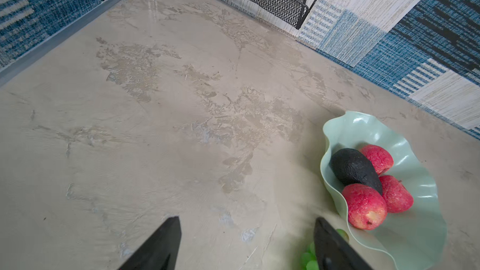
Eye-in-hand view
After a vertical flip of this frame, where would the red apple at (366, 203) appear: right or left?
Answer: right
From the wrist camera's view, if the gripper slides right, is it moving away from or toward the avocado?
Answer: toward
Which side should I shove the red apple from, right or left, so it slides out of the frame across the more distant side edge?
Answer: right
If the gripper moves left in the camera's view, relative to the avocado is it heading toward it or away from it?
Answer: away from it
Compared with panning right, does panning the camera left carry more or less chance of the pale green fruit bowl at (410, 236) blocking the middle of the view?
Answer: less
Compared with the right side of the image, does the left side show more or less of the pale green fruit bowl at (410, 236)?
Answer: less
